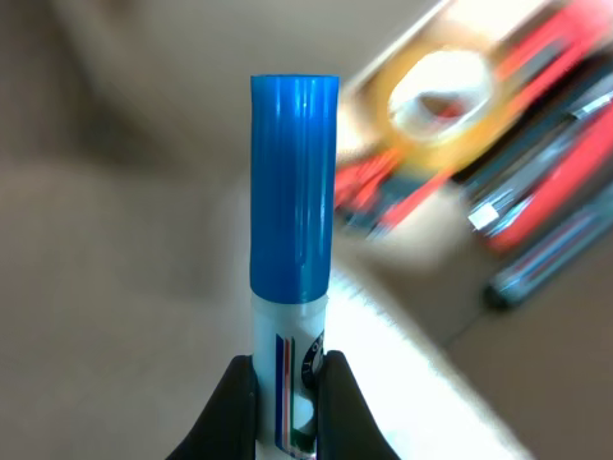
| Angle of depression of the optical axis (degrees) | 77 degrees |
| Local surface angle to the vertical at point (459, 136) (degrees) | 86 degrees |
